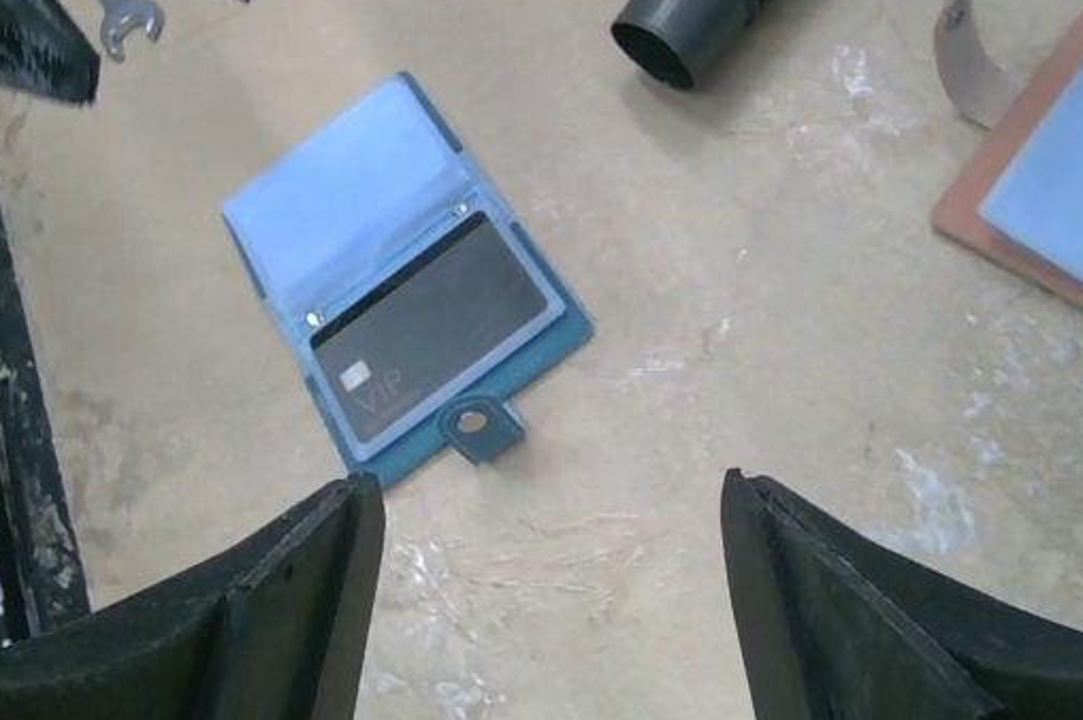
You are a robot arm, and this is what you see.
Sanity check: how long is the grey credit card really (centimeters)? About 8.7 cm
